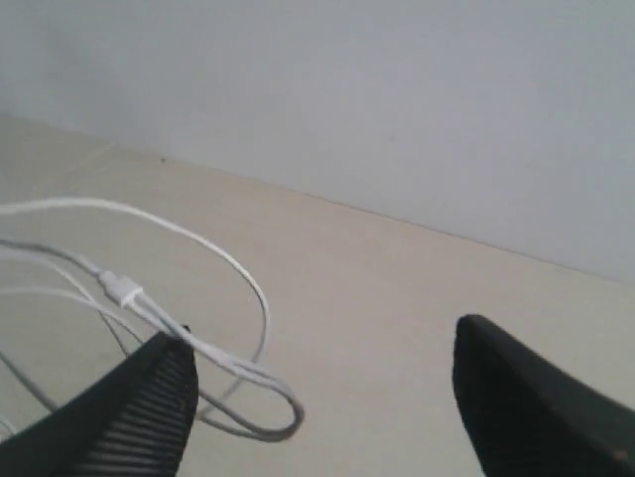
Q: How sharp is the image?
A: Soft and slightly blurry.
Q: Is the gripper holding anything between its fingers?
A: No, the space between the two fingers is empty.
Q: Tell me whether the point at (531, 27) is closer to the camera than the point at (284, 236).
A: yes
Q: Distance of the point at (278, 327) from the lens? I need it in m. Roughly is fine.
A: about 0.55m
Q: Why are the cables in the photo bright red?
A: The cables are not red; they look white or pale grey.
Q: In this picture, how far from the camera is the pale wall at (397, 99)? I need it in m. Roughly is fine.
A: about 0.59m
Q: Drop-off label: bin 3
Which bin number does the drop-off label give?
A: Bin 3
